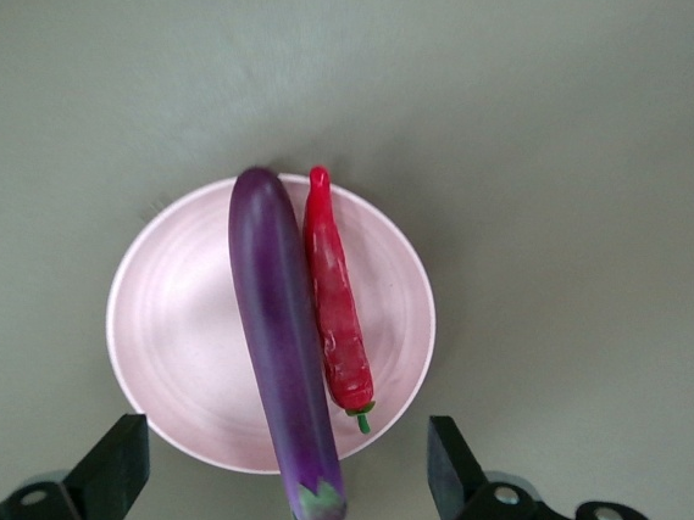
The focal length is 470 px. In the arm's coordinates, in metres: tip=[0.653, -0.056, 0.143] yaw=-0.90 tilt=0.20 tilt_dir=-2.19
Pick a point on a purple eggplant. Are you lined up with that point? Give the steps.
Purple eggplant: at (273, 290)
Going straight down, the gripper lands at: (290, 313)
Gap right in the image ≈ -0.009 m
Gap up in the image ≈ 0.015 m
Image right, in the arm's axes = (cos(yaw), sin(yaw)) = (cos(-0.90), sin(-0.90)) = (0.622, -0.783)
Image up, in the arm's axes = (-sin(yaw), cos(yaw)) = (0.783, 0.622)
Move = gap right * image right + gap up * image up = -0.009 * (0.622, -0.783) + 0.015 * (0.783, 0.622) = (0.006, 0.016) m
New position = tip + move = (0.653, -0.056) + (0.006, 0.016) = (0.659, -0.040) m
Distance to move = sqrt(0.006^2 + 0.016^2) = 0.017 m
Lined up (within 0.02 m)? 0.017 < 0.02, so yes
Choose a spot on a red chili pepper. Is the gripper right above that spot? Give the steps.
Red chili pepper: at (347, 367)
Going straight down, the gripper lands at: (290, 313)
Gap right in the image ≈ 0.032 m
Gap up in the image ≈ -0.045 m
Image right, in the arm's axes = (cos(yaw), sin(yaw)) = (cos(-0.90), sin(-0.90)) = (0.622, -0.783)
Image up, in the arm's axes = (-sin(yaw), cos(yaw)) = (0.783, 0.622)
Move = gap right * image right + gap up * image up = 0.032 * (0.622, -0.783) + (-0.045) * (0.783, 0.622) = (-0.015, -0.053) m
New position = tip + move = (0.653, -0.056) + (-0.015, -0.053) = (0.638, -0.109) m
Distance to move = sqrt((-0.015)^2 + (-0.053)^2) = 0.055 m
Lined up (within 0.02 m)? 0.055 >= 0.02, so no
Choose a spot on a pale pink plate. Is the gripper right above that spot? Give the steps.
Pale pink plate: at (176, 342)
Going straight down, the gripper lands at: (290, 313)
Gap right in the image ≈ -0.076 m
Gap up in the image ≈ -0.038 m
Image right, in the arm's axes = (cos(yaw), sin(yaw)) = (cos(-0.90), sin(-0.90)) = (0.622, -0.783)
Image up, in the arm's axes = (-sin(yaw), cos(yaw)) = (0.783, 0.622)
Move = gap right * image right + gap up * image up = -0.076 * (0.622, -0.783) + (-0.038) * (0.783, 0.622) = (-0.077, 0.036) m
New position = tip + move = (0.653, -0.056) + (-0.077, 0.036) = (0.576, -0.020) m
Distance to move = sqrt((-0.077)^2 + 0.036^2) = 0.085 m
Lined up (within 0.02 m)? 0.085 >= 0.02, so no
